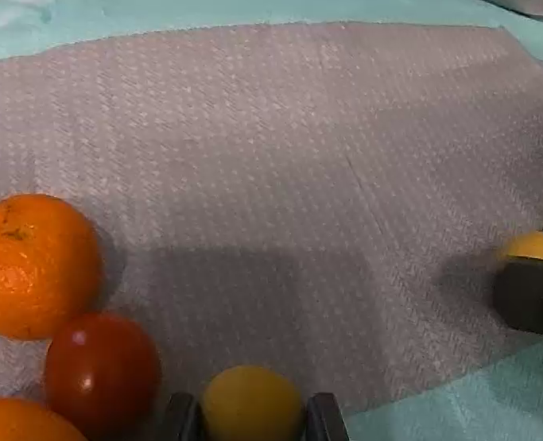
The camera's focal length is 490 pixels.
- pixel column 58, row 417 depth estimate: 9.6 cm
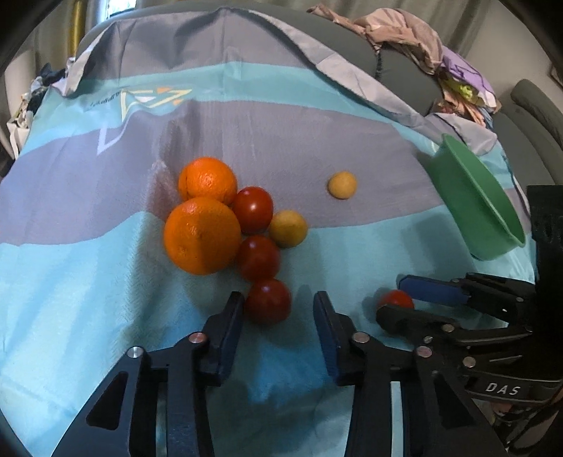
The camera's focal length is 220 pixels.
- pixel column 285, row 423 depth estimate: 7.8 cm
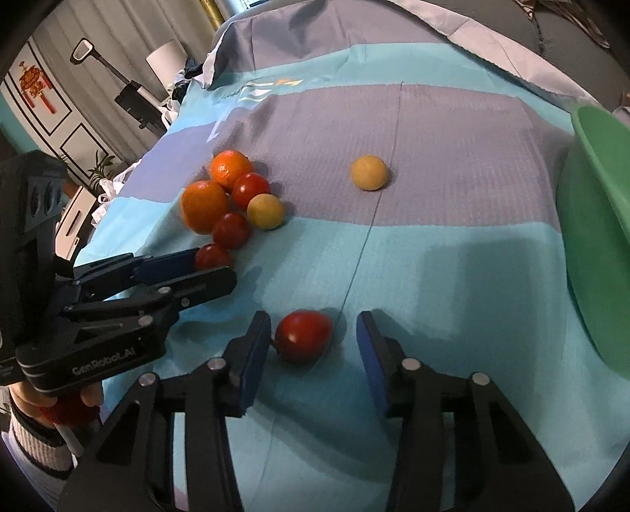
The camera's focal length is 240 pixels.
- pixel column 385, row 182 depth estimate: 16.1 cm
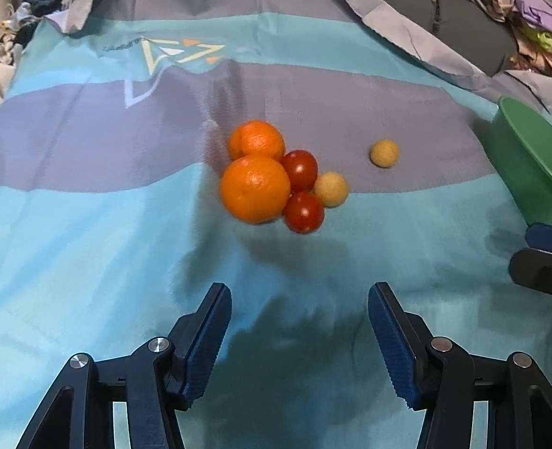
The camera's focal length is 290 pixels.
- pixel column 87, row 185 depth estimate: 19.6 cm
